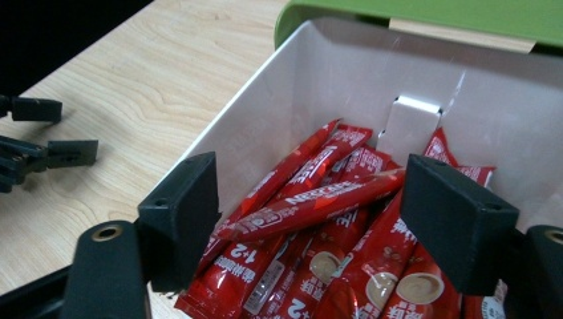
### How far is the box at pixel (345, 73) from me, looking through this camera? Use inches. Use a full sentence.
From the lens, the box at pixel (345, 73) is about 6.5 inches away.

### Do you think the surface at (408, 75) or the surface at (247, 60) is closer to the camera? Use a full sentence.
Checking the surface at (408, 75) against the surface at (247, 60), the one with less depth is the surface at (408, 75).

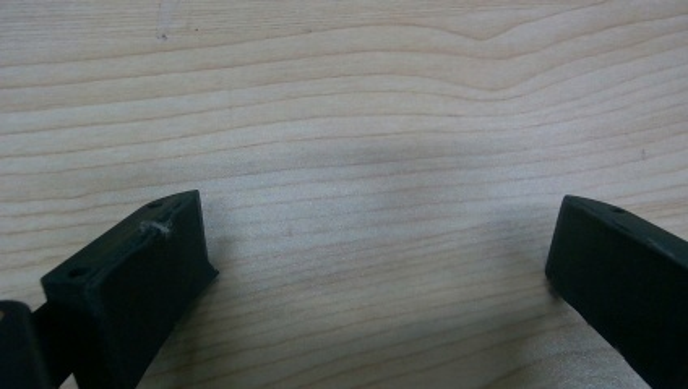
### How far is the surface at (294, 230) from me, looking through this camera? Use inches. Use a full sentence.
From the lens, the surface at (294, 230) is about 3.9 inches away.

